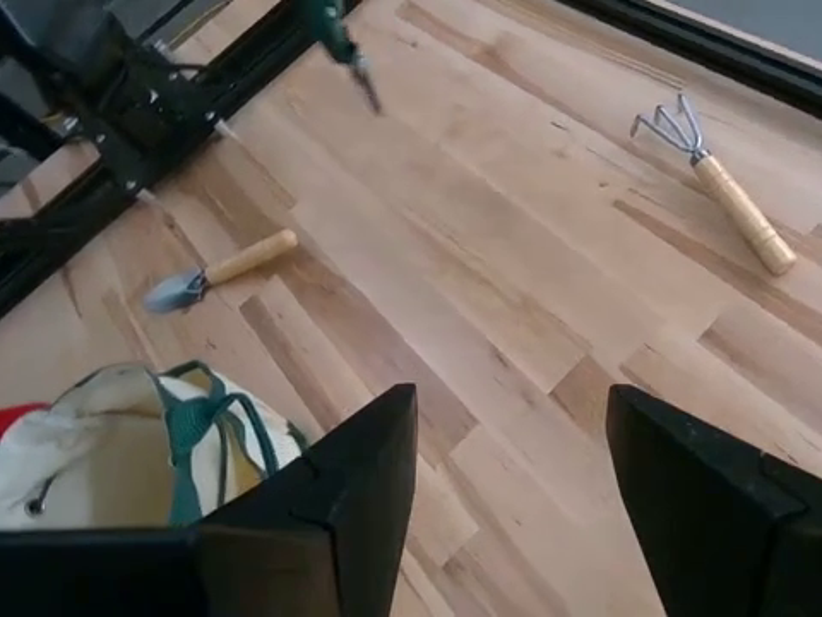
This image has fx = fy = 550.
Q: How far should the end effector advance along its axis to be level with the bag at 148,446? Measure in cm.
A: 20.0cm
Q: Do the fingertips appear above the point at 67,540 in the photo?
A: yes
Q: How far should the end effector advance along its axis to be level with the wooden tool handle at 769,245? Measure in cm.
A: 24.2cm
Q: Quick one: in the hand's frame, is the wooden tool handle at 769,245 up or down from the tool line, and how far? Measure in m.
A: down 0.028m
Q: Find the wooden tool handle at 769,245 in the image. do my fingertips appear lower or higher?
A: lower
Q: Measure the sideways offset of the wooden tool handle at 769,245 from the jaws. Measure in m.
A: right 0.178m
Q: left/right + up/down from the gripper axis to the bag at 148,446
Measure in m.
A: left 0.216m, down 0.149m
